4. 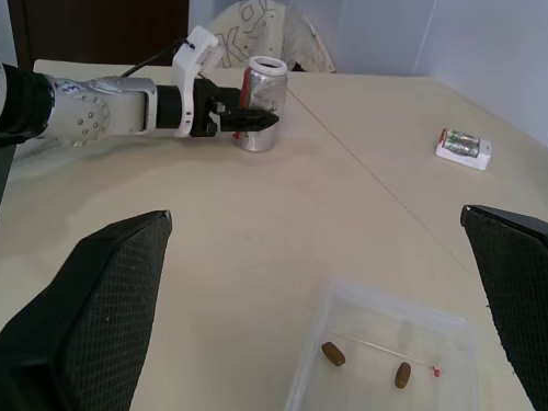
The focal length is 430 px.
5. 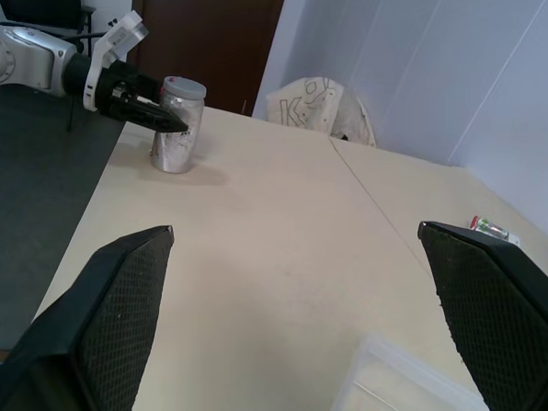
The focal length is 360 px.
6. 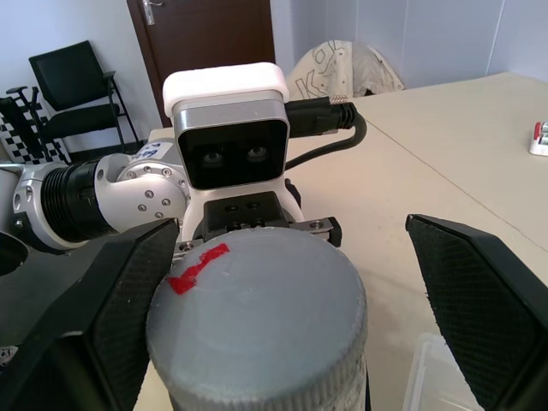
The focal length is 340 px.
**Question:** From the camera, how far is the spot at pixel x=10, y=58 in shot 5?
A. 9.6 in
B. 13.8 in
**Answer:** B

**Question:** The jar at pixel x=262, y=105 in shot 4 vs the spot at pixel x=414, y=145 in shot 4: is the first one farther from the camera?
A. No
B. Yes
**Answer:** A

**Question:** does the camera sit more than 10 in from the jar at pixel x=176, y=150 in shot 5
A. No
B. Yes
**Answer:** B

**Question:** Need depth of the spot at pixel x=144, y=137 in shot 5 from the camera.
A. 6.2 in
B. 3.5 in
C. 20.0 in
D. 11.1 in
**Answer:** C

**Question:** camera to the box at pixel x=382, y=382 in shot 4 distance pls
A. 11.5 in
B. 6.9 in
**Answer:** A

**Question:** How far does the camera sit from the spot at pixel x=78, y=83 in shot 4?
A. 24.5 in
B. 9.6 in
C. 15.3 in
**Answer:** C

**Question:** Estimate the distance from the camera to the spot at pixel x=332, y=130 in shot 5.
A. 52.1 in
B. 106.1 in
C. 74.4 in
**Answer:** A

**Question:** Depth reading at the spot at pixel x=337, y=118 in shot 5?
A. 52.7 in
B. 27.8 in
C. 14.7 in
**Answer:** A

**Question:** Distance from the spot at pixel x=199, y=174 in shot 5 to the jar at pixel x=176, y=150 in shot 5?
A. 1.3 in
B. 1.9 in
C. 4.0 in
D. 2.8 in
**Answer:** B

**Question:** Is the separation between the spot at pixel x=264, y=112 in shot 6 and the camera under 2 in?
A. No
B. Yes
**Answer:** A

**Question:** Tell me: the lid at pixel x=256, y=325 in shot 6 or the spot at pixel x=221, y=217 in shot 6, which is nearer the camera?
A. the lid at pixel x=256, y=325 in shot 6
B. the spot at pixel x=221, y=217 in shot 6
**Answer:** A

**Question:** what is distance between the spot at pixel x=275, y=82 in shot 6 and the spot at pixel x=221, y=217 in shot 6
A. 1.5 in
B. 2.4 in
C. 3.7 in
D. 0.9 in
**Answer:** B

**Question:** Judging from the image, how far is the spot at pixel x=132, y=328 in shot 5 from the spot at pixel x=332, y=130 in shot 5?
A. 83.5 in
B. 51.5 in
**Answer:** B

